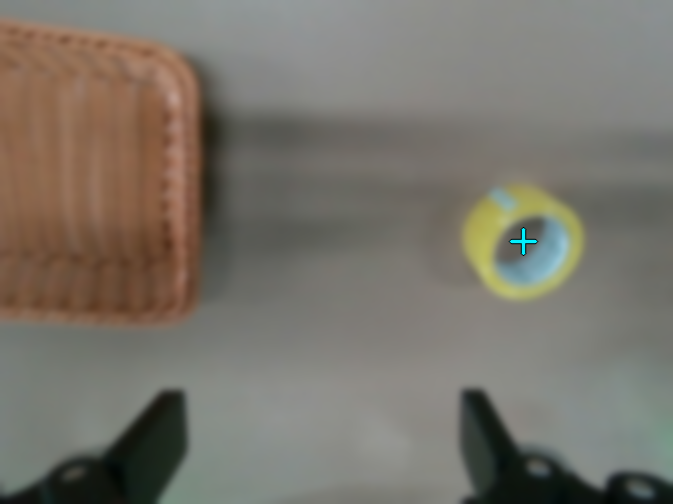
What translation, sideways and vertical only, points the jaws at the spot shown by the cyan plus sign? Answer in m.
right by 0.195; up by 0.014
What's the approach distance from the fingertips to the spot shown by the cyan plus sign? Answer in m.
0.343
